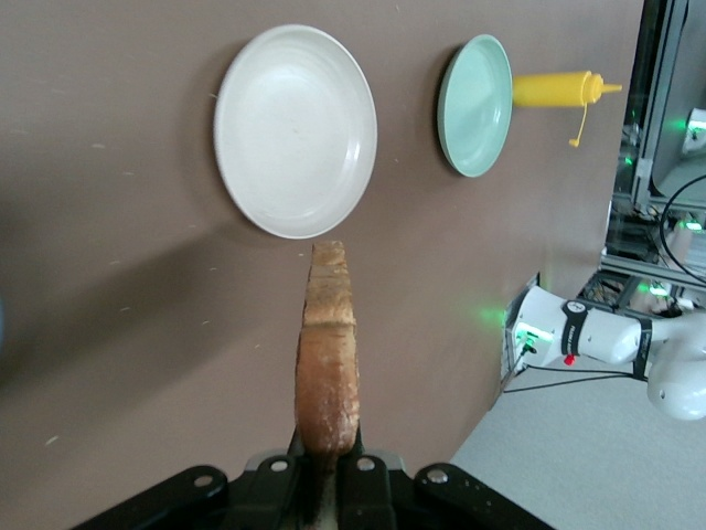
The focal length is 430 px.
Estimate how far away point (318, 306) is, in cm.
14.7
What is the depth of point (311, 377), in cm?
12.1
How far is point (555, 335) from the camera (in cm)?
97.8
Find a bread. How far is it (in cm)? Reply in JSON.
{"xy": [327, 366], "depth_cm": 12.2}
